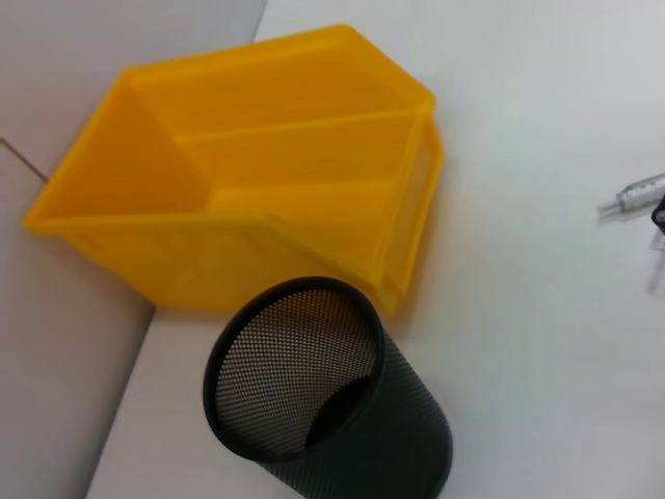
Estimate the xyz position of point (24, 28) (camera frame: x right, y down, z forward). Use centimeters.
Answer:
(-19.2, -14.3, 40.9)

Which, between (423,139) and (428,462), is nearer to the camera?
(428,462)

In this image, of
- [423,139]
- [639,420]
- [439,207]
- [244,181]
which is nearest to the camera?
[639,420]

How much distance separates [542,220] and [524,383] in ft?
0.342

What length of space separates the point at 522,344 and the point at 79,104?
331 mm

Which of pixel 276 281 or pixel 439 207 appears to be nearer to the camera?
pixel 276 281

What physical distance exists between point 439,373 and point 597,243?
0.114 meters

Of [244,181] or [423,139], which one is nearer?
[423,139]

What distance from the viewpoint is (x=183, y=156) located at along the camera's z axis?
49.4 centimetres

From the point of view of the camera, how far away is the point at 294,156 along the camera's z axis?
457 millimetres

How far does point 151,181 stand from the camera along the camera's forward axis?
1.529ft

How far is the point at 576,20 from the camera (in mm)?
467

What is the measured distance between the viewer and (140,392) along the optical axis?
434 millimetres

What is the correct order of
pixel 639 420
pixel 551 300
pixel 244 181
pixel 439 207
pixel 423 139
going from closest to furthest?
pixel 639 420 < pixel 551 300 < pixel 423 139 < pixel 439 207 < pixel 244 181

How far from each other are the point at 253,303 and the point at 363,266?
6.4 cm

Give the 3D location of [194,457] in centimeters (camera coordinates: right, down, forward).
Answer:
(-7.9, 12.4, 38.4)

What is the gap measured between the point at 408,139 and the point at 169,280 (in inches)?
7.08

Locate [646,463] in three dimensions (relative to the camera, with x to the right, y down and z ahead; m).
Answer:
(0.140, 0.092, 0.278)

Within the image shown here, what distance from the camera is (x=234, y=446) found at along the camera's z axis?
0.812 feet

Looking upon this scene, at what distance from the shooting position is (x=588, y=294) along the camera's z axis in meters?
0.337

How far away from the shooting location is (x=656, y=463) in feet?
0.908

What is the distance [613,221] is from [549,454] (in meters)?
0.138

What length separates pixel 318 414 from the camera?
34.9 cm
